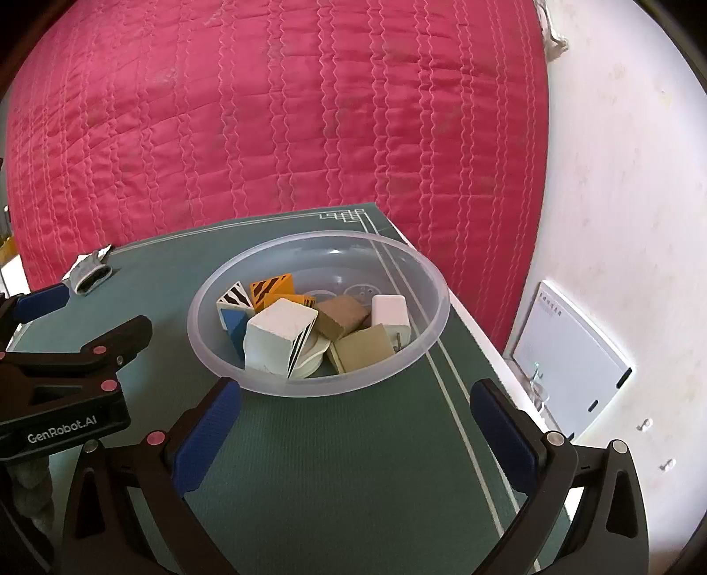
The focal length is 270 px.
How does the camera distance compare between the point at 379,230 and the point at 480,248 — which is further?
the point at 480,248

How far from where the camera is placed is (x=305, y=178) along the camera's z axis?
493 millimetres

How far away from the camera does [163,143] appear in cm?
38.4

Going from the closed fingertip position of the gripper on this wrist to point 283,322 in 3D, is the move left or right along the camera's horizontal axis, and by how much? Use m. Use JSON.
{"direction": "left", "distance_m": 0.042}

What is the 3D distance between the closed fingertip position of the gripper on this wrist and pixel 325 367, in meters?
0.069

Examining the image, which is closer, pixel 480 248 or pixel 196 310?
pixel 196 310

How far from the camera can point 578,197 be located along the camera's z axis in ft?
1.562

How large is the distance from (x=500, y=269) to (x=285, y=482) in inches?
28.80

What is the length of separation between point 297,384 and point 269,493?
0.222ft

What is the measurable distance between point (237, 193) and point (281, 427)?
0.476 m

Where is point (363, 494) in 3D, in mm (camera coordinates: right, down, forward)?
(5, 105, 119)

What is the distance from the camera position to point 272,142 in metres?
0.441

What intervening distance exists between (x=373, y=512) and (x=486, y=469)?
0.069 metres

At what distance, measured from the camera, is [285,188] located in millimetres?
496

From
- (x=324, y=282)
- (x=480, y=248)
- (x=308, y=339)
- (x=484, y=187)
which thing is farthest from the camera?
(x=480, y=248)

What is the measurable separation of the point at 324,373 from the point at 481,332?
5.50 inches

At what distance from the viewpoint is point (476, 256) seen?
0.637m

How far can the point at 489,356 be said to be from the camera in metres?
0.197

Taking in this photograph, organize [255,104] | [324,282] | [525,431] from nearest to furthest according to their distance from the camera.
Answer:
[525,431], [324,282], [255,104]

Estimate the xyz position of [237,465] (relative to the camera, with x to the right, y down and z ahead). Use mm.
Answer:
(-71, 99, 130)

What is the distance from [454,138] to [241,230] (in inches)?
18.40

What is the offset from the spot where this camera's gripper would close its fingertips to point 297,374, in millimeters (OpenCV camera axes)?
(-40, 14, 45)

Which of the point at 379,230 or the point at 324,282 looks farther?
the point at 379,230

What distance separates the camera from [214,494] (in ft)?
0.367

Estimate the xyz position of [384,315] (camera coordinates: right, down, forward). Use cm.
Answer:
(2.2, 1.2, 20.5)

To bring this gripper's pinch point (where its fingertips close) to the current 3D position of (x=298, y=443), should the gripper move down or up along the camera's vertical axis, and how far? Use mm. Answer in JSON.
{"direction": "down", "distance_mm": 51}

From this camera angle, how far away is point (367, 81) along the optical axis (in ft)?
1.304
